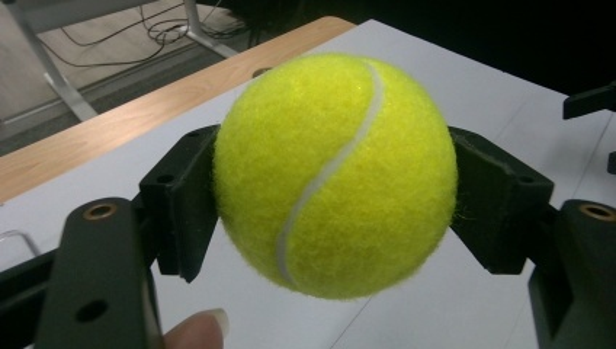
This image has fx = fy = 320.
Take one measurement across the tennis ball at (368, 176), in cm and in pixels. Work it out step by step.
Physical span ≈ 6.7 cm
Edge pixels: (214, 176), (455, 176)
Apparent span = 455 − 214 = 241 px
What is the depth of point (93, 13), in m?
1.411
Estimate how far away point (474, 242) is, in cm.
9.0
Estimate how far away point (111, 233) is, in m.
0.066
